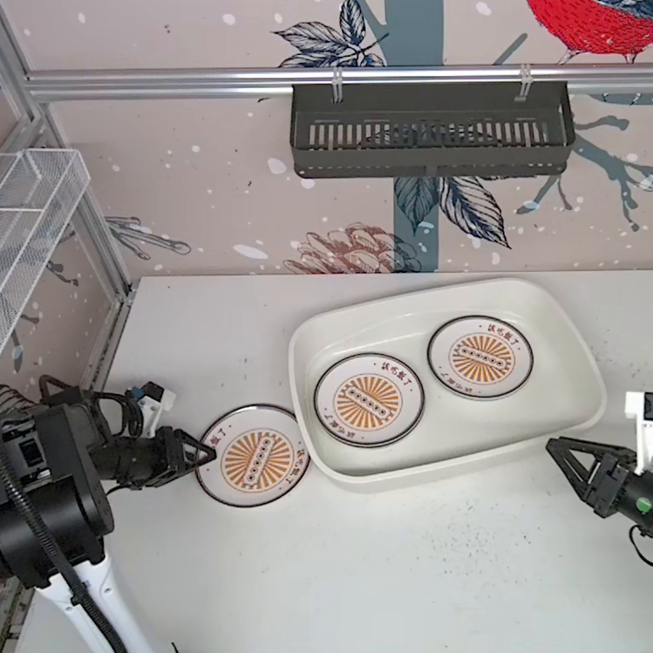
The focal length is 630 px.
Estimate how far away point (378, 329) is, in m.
1.102
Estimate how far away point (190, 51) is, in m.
0.929
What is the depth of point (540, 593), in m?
0.855
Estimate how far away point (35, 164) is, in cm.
93.8
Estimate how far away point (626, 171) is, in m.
1.102
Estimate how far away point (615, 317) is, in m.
1.187
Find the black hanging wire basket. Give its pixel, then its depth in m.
(337, 129), 0.954 m
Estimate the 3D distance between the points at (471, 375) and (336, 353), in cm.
23.3
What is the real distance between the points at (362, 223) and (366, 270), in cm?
11.3
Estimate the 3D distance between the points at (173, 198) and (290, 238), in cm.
22.2
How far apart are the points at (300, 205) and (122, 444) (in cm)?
52.2
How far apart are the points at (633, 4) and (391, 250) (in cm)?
57.1
